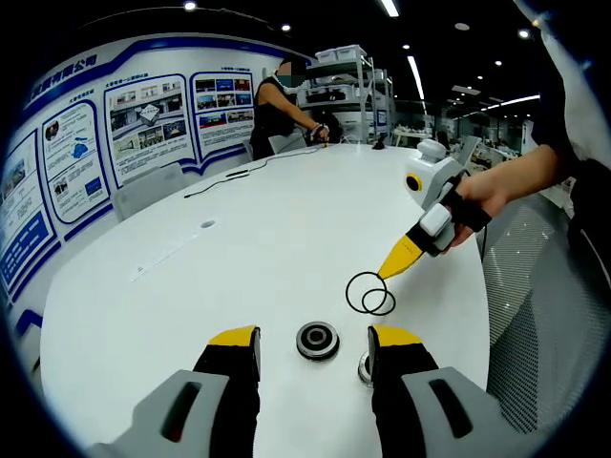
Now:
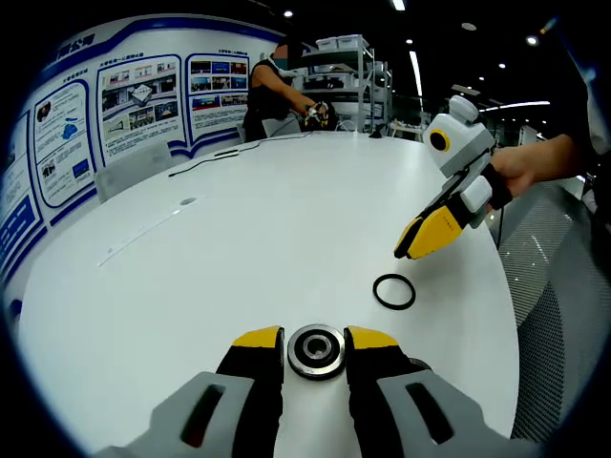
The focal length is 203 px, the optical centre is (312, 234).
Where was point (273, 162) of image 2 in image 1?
[281, 183]
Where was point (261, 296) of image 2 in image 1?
[277, 303]
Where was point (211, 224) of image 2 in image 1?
[232, 246]
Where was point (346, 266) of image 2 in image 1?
[342, 279]
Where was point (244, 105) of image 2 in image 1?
[250, 121]
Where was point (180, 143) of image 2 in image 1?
[190, 161]
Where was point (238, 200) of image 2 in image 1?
[253, 224]
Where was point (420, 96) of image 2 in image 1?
[422, 100]
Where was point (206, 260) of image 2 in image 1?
[231, 276]
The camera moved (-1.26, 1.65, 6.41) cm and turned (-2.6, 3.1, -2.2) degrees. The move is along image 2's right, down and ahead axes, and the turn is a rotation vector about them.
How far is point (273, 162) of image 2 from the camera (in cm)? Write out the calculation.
Match in image 1: (281, 183)
Lens distortion: small
Corrected for the turn = (281, 183) rotated by (2.6, -3.1, 2.2) degrees = (271, 171)
Shift in y = 171 - 162 = 9 px, too small to triangulate
Estimated depth ~ 61.6 cm
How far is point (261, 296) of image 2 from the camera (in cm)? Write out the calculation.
Match in image 1: (277, 303)
Lens distortion: small
Corrected for the turn = (277, 303) rotated by (2.6, -3.1, 2.2) degrees = (264, 292)
Shift in y = 292 - 296 = -4 px, too small to triangulate
Estimated depth ~ 18.5 cm
